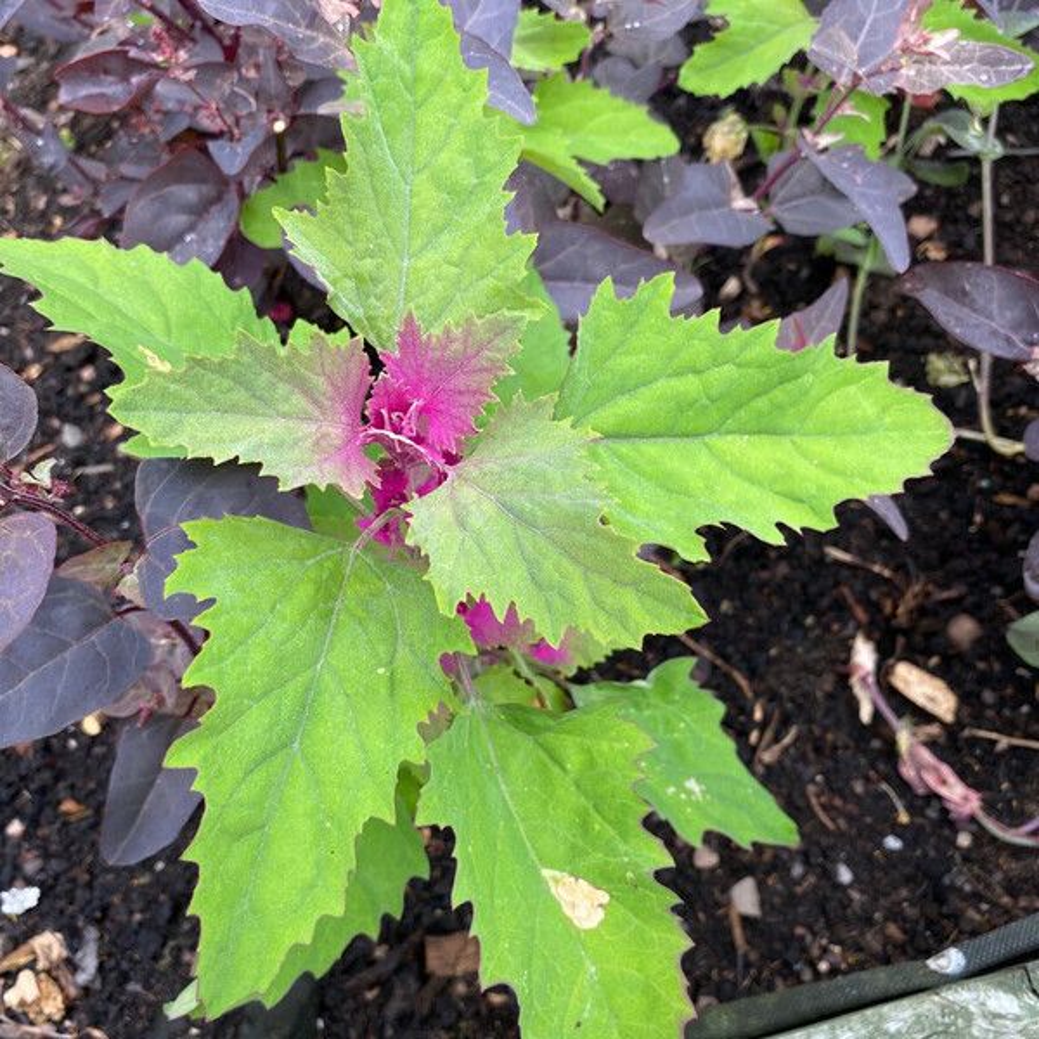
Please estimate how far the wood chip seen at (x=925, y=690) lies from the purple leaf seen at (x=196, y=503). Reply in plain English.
Looks like 25 cm.

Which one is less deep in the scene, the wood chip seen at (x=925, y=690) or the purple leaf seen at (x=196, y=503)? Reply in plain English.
The purple leaf, by the look of it.

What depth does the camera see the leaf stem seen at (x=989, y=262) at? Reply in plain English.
Roughly 57 cm.

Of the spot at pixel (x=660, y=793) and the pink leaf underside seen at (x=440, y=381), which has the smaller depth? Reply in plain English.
The pink leaf underside seen at (x=440, y=381) is closest.

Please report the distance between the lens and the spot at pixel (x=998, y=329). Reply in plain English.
47 cm from the camera.

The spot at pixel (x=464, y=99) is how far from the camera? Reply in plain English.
The spot at pixel (x=464, y=99) sits about 34 cm away.

